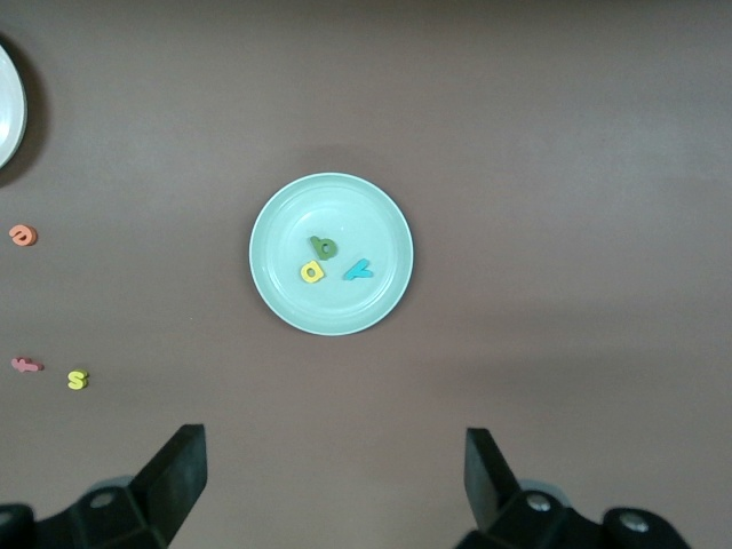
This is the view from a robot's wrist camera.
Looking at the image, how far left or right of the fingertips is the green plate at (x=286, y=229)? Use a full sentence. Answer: The left/right gap between the gripper fingers and the green plate at (x=286, y=229) measures 8.8 centimeters left.
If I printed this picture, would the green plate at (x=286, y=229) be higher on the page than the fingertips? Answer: Yes.
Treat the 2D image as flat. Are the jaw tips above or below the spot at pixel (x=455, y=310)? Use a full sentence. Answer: The jaw tips appear below the spot at pixel (x=455, y=310) in the 2D image.
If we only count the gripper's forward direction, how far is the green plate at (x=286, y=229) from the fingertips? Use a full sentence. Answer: The green plate at (x=286, y=229) lies ahead of the gripper tips, along the gripper axis, by 39.9 centimeters.
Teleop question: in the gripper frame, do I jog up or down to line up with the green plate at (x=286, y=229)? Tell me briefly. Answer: You'd move up.
